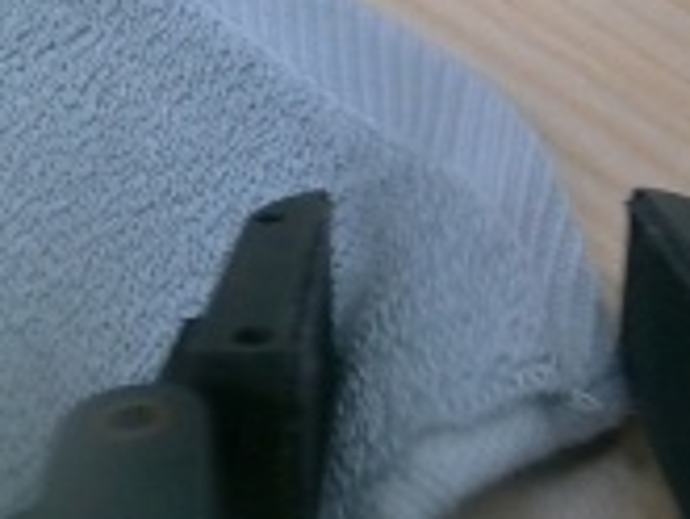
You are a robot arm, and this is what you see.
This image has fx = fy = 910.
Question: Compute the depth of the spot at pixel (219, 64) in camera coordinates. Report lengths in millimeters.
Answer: 138 mm

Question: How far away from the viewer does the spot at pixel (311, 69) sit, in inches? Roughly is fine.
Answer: 5 in

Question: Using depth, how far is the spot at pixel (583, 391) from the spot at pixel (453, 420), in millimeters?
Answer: 14 mm

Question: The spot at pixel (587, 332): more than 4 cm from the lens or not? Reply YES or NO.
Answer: YES

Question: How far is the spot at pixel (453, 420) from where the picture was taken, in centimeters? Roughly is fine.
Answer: 10 cm

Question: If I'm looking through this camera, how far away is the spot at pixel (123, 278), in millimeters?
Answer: 118 mm

